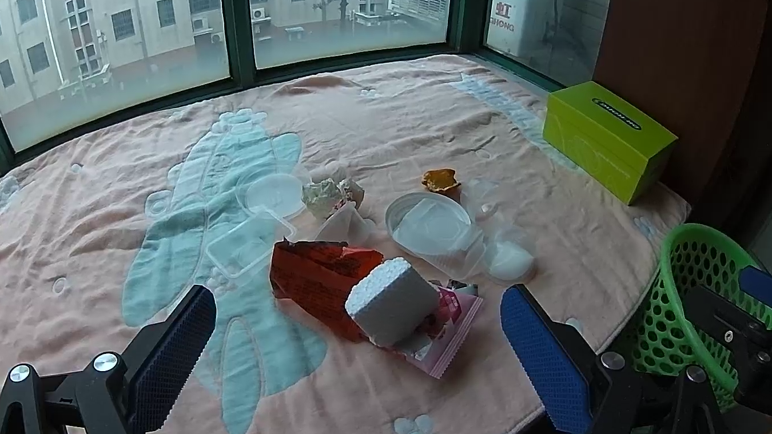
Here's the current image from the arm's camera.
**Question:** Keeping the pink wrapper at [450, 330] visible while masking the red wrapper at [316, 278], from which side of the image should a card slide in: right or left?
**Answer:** left

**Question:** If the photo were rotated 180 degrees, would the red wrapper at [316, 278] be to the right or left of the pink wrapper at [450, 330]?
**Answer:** right

